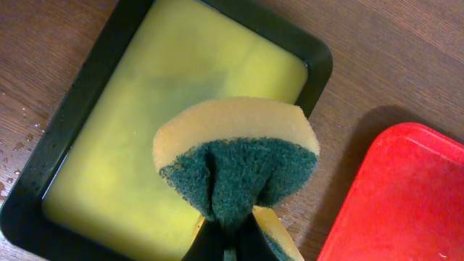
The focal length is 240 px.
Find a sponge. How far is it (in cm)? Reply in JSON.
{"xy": [235, 148], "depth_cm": 6.3}
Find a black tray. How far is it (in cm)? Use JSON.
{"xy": [30, 231], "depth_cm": 20.2}
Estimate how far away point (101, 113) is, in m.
0.23
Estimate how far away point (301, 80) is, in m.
0.24
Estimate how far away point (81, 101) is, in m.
0.20
